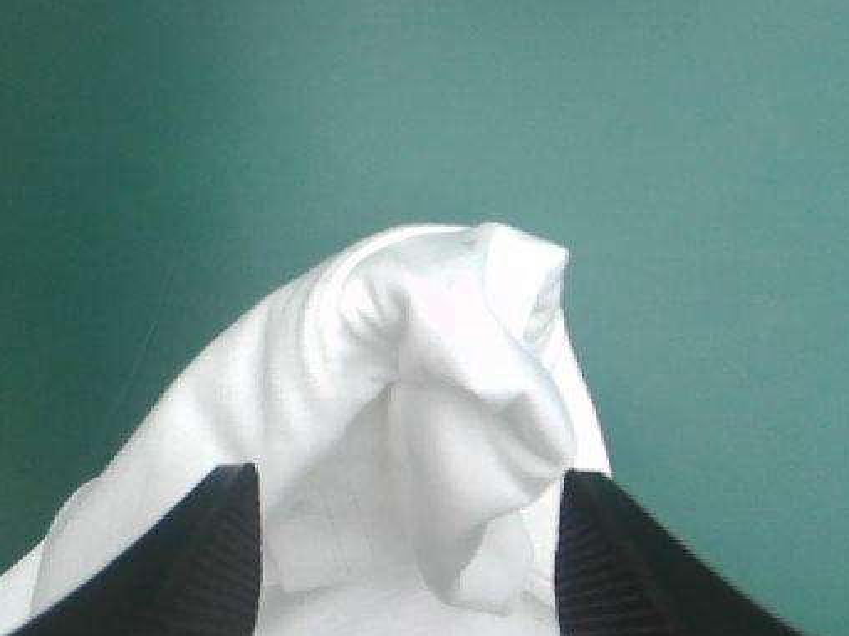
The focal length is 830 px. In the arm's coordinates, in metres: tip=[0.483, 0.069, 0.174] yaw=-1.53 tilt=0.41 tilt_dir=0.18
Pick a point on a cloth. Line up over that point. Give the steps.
Cloth: at (403, 393)
Going straight down, the gripper lands at: (413, 498)
Gap right in the picture ≈ -0.002 m
Gap up in the picture ≈ 0.018 m
Picture right, in the arm's axes = (cos(yaw), sin(yaw)) = (cos(-1.53), sin(-1.53)) = (0.041, -0.999)
Picture up, in the arm's axes = (-sin(yaw), cos(yaw)) = (0.999, 0.041)
Move = gap right × picture right + gap up × picture up = -0.002 × (0.041, -0.999) + 0.018 × (0.999, 0.041) = (0.018, 0.003) m
New position = tip + move = (0.483, 0.069) + (0.018, 0.003) = (0.501, 0.072) m
Length of the move = √(0.018² + 0.003²) = 0.018 m
Lined up before the move (within 0.02 m)? 0.018 < 0.02, so yes
